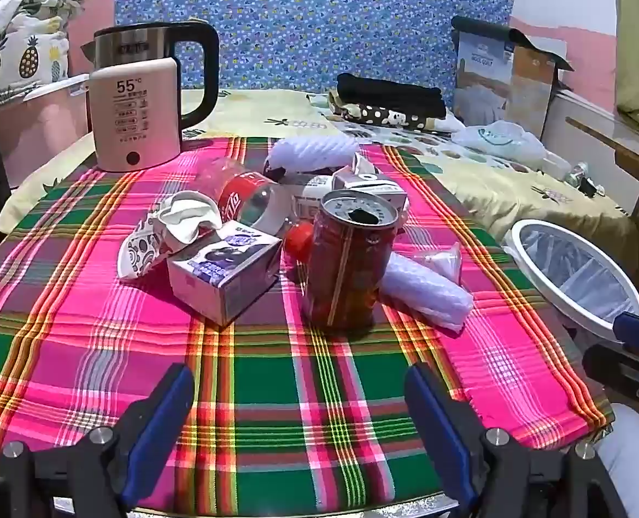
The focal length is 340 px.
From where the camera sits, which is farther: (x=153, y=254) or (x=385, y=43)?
(x=385, y=43)

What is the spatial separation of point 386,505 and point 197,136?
0.893 meters

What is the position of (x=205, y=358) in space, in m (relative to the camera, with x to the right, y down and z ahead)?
(-0.070, 0.061, 0.194)

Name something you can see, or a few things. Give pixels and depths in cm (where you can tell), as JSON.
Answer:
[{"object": "red can", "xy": [347, 262], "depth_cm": 19.5}, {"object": "plaid table", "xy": [84, 339], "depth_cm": 18.4}, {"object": "steel kettle", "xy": [139, 115], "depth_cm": 38.4}, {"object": "crushed paper cup", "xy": [172, 230], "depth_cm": 20.3}, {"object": "cola bottle", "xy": [243, 194], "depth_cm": 26.8}, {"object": "clear liner", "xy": [571, 273]}]

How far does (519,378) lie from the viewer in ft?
0.678

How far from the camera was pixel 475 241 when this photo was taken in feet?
1.197

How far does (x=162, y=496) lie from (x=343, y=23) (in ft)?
5.418

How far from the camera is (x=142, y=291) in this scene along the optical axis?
233 millimetres

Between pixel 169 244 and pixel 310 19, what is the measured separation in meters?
1.473

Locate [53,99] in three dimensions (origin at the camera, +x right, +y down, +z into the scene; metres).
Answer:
(-0.790, -0.507, 0.697)

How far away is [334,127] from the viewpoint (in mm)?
1050

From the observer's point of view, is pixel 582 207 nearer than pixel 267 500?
No

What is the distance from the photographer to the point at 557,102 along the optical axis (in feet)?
3.838

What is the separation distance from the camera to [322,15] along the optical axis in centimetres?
121.9

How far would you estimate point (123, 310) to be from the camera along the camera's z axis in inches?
8.38

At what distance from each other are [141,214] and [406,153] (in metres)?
0.469

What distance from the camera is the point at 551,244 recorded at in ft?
1.490

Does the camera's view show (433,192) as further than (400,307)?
Yes
